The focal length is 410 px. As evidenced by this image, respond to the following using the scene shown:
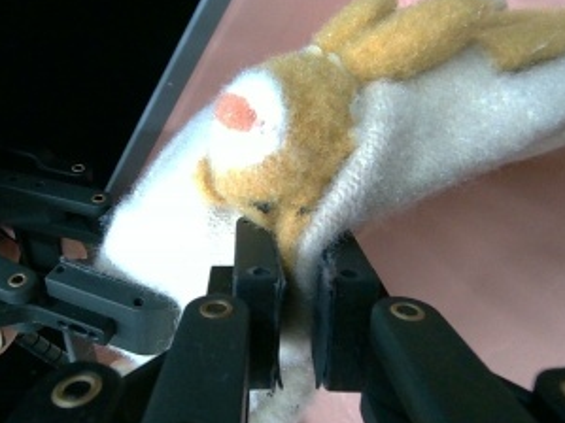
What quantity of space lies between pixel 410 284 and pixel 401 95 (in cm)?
11.2

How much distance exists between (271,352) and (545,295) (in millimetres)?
118

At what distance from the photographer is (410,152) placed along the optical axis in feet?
0.300

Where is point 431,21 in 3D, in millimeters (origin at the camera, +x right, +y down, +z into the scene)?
(32, -41, 91)

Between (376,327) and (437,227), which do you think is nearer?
(376,327)

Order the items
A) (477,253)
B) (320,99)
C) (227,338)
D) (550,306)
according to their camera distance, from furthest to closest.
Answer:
(477,253) → (550,306) → (320,99) → (227,338)

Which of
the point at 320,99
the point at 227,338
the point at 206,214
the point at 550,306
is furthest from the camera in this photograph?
the point at 550,306

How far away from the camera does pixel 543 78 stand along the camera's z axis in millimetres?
88

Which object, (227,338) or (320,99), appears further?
(320,99)

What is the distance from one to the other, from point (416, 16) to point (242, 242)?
63 mm

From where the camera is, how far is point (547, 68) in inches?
3.48

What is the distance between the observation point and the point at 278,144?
89 millimetres

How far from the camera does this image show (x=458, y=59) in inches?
3.64

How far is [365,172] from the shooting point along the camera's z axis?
9.0 cm

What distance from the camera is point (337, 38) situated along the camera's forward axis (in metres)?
0.100

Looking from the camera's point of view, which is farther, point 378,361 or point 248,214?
point 248,214

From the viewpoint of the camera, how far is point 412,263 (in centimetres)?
18.5

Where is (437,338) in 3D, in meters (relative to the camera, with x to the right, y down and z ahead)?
(0.023, 0.019, 0.062)

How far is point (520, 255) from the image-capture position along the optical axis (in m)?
0.158

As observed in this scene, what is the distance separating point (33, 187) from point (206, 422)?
14.0cm

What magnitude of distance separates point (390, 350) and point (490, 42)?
0.069 metres

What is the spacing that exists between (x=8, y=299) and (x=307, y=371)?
0.281 feet

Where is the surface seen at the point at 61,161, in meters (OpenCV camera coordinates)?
(-0.094, -0.021, 0.167)
